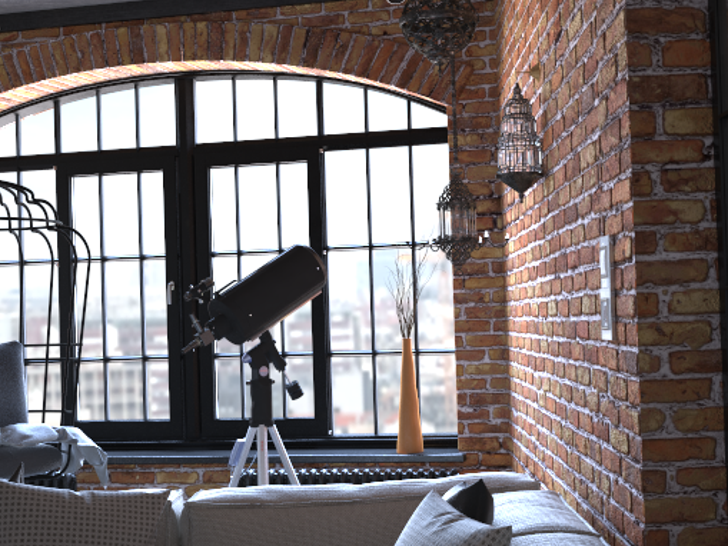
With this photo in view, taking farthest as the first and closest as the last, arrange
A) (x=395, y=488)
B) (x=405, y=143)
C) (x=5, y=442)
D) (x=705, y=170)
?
1. (x=405, y=143)
2. (x=5, y=442)
3. (x=395, y=488)
4. (x=705, y=170)

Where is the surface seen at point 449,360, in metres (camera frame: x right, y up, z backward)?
(3.00, -3.06, -44.04)

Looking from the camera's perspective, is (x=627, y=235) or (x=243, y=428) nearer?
(x=627, y=235)

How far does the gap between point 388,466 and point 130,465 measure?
1307 mm

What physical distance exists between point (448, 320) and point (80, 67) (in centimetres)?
3808

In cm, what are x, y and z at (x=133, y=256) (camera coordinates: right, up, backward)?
(-117, 8, -661)

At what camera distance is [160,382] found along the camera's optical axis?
44180 mm

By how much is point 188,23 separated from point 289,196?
38.4m

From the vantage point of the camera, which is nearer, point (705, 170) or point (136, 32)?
point (705, 170)

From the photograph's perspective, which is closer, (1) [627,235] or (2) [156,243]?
(1) [627,235]

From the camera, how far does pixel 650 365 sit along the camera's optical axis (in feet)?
9.08

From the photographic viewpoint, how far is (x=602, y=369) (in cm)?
324

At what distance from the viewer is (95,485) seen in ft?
20.8

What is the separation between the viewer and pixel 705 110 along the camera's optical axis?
110 inches

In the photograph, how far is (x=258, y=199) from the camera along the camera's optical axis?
4462cm

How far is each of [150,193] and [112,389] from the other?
6819 millimetres

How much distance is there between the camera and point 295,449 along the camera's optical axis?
624cm

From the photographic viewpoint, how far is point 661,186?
110 inches

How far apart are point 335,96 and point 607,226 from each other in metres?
42.1

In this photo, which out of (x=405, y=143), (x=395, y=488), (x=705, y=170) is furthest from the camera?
(x=405, y=143)

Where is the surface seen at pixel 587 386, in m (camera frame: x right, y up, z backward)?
(0.62, -0.32, -3.50)

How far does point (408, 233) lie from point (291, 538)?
4086 centimetres

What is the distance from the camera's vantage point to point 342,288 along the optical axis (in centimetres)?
4449
